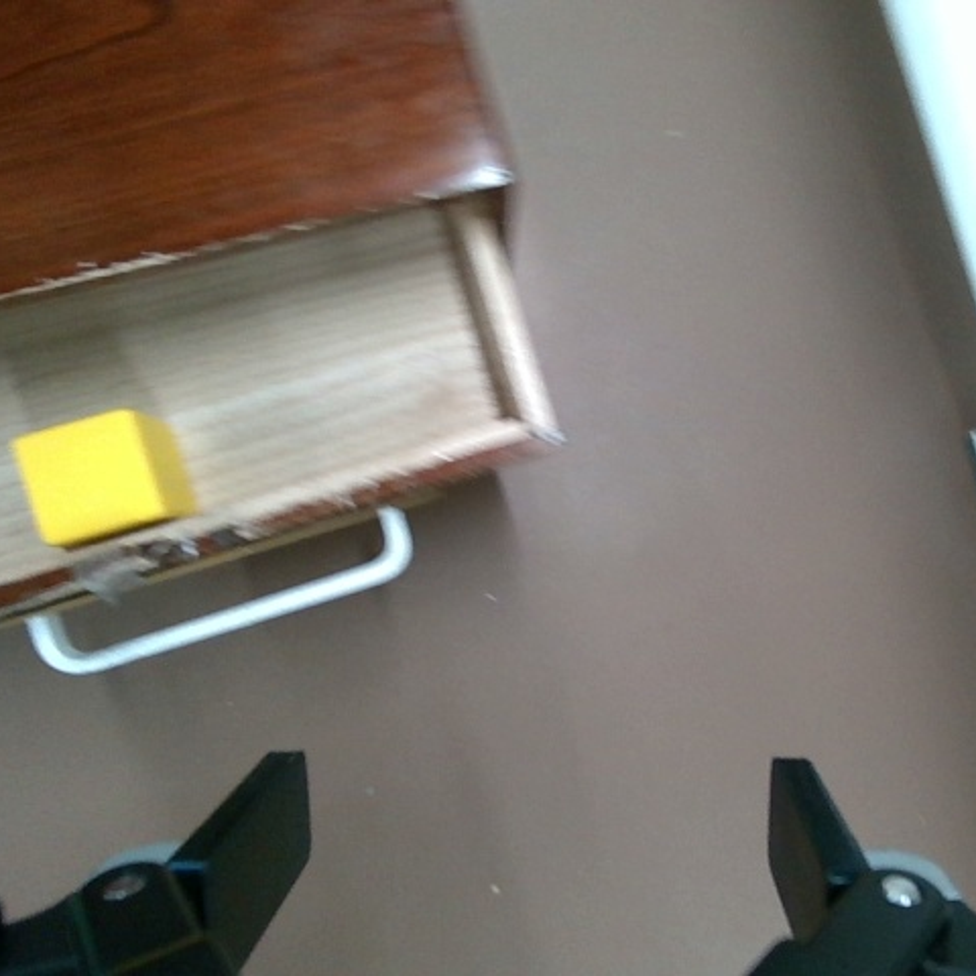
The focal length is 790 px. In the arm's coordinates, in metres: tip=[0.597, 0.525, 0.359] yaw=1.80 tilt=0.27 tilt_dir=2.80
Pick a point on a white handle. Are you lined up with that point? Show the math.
White handle: at (53, 645)
Going straight down, the gripper lands at: (498, 639)
Error right in the image ≈ -0.217 m
Error up in the image ≈ 0.011 m
Image right, in the arm's axes = (cos(yaw), sin(yaw)) = (cos(1.80), sin(1.80)) = (-0.227, 0.974)
Image up, in the arm's axes = (-sin(yaw), cos(yaw)) = (-0.974, -0.227)
Move = error right × image right + error up × image up = -0.217 × (-0.227, 0.974) + 0.011 × (-0.974, -0.227) = (0.039, -0.214) m
Goal = tip + move = (0.597, 0.525) + (0.039, -0.214) = (0.636, 0.311) m
Length of the move = √(0.039² + (-0.214)²) = 0.218 m
Lined up (within 0.02 m)? 0.218 ≥ 0.02, so no
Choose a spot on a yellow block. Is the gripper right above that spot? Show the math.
Yellow block: at (102, 476)
Going straight down, the gripper lands at: (498, 639)
Error right in the image ≈ -0.169 m
Error up in the image ≈ 0.085 m
Image right, in the arm's axes = (cos(yaw), sin(yaw)) = (cos(1.80), sin(1.80)) = (-0.227, 0.974)
Image up, in the arm's axes = (-sin(yaw), cos(yaw)) = (-0.974, -0.227)
Move = error right × image right + error up × image up = -0.169 × (-0.227, 0.974) + 0.085 × (-0.974, -0.227) = (-0.044, -0.184) m
Goal = tip + move = (0.597, 0.525) + (-0.044, -0.184) = (0.553, 0.341) m
Length of the move = √((-0.044)² + (-0.184)²) = 0.189 m
Lined up (within 0.02 m)? 0.189 ≥ 0.02, so no
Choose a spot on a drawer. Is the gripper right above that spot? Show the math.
Drawer: at (338, 371)
Going straight down, the gripper lands at: (498, 639)
Error right in the image ≈ -0.086 m
Error up in the image ≈ 0.147 m
Image right, in the arm's axes = (cos(yaw), sin(yaw)) = (cos(1.80), sin(1.80)) = (-0.227, 0.974)
Image up, in the arm's axes = (-sin(yaw), cos(yaw)) = (-0.974, -0.227)
Move = error right × image right + error up × image up = -0.086 × (-0.227, 0.974) + 0.147 × (-0.974, -0.227) = (-0.124, -0.117) m
Goal = tip + move = (0.597, 0.525) + (-0.124, -0.117) = (0.473, 0.408) m
Length of the move = √((-0.124)² + (-0.117)²) = 0.170 m
Lined up (within 0.02 m)? 0.170 ≥ 0.02, so no
